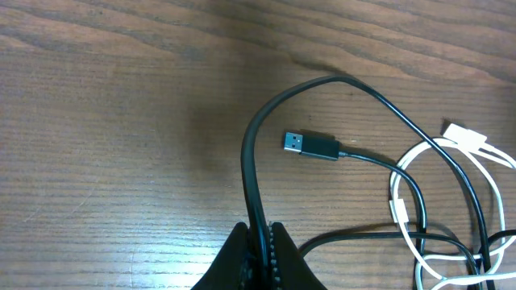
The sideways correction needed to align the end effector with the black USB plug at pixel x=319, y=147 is 1.7 inches right.
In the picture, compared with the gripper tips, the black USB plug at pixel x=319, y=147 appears higher.
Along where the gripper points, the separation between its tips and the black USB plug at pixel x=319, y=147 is 3.8 inches.
